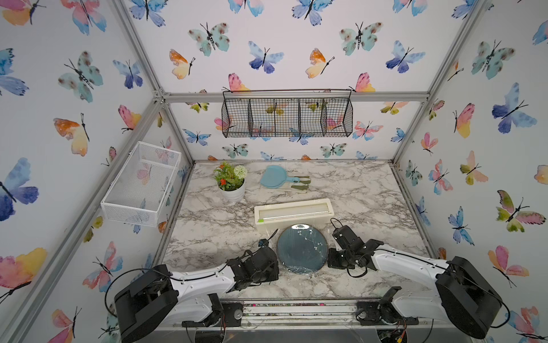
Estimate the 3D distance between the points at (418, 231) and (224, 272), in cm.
87.7
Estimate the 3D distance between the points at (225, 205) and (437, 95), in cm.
107.2
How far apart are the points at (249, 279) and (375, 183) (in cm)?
81.9
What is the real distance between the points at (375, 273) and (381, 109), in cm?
73.6
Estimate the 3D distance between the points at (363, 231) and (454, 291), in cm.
54.2
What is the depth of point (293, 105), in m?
0.959
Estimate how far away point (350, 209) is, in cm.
102.7
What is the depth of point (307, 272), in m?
0.820
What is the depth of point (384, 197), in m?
1.072
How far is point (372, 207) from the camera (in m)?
1.043
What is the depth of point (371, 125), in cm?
109.7
